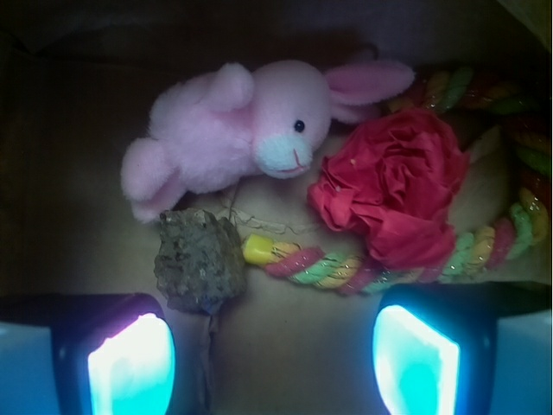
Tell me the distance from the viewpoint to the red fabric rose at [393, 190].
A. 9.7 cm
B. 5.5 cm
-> A
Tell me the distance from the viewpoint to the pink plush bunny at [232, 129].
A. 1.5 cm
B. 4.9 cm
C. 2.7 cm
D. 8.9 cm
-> D
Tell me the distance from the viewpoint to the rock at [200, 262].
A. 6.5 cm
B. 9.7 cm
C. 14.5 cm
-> B
